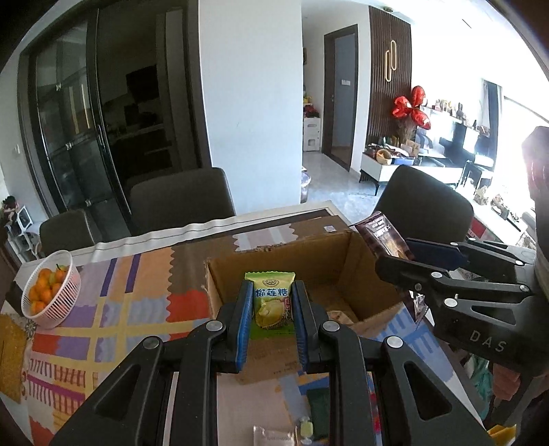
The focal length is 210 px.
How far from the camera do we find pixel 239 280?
316mm

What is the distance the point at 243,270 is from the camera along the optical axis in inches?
11.93

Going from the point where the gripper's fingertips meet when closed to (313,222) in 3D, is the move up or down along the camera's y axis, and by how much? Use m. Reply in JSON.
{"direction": "up", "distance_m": 0.066}

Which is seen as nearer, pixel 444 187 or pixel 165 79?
pixel 444 187

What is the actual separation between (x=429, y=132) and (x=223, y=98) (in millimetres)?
3430

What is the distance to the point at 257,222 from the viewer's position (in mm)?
605

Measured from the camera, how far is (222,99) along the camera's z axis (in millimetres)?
1009

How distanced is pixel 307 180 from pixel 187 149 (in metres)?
1.143

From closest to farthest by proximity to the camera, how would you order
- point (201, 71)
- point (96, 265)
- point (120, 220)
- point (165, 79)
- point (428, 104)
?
1. point (96, 265)
2. point (201, 71)
3. point (165, 79)
4. point (120, 220)
5. point (428, 104)

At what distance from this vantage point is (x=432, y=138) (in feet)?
8.451

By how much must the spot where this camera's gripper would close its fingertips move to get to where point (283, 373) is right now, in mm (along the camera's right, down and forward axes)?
(17, 172, 130)

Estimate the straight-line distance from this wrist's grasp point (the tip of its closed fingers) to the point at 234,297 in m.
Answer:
0.231

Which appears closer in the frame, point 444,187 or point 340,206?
point 444,187

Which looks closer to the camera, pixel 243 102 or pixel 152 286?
pixel 152 286

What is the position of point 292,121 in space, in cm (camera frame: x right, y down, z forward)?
(13.2, -70.3, 119.7)

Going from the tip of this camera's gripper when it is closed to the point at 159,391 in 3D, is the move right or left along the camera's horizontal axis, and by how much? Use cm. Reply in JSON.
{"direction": "left", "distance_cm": 4.0}

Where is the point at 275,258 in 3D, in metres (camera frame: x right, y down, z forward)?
(0.005, 0.037, 0.307)

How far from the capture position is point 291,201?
1.578m

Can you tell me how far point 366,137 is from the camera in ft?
7.000

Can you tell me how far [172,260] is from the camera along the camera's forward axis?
48.9 cm

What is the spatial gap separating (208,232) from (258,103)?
0.920 metres

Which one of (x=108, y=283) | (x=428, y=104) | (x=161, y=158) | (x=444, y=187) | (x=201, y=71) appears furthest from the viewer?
(x=161, y=158)

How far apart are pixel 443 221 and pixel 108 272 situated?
1.045 metres

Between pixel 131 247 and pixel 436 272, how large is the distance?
673 mm

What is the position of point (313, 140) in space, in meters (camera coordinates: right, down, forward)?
(0.705, -1.597, 3.321)

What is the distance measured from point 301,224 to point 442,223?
19.45 inches

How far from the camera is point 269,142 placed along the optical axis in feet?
4.102
